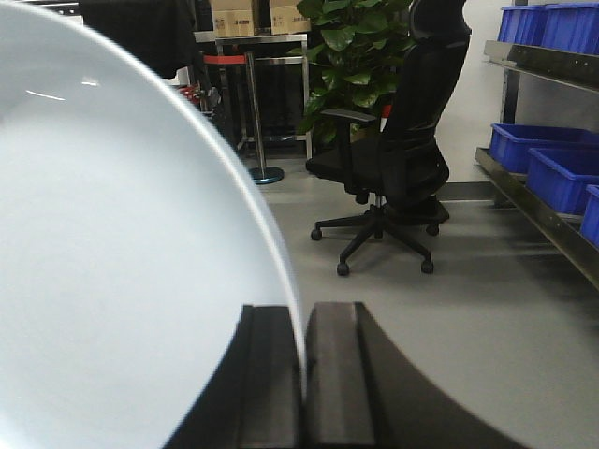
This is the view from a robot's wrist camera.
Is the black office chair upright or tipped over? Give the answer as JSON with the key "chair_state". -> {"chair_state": "upright"}
Looking at this photo, is the white plate at (112, 261) farther from the camera than the surface at (519, 84)? -> nope
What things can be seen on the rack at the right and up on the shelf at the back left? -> Blue bins and cardboard boxes
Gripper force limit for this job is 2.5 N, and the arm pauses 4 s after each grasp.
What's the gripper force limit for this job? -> 2.5 N
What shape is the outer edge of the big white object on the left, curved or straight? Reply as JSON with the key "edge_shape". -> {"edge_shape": "curved"}
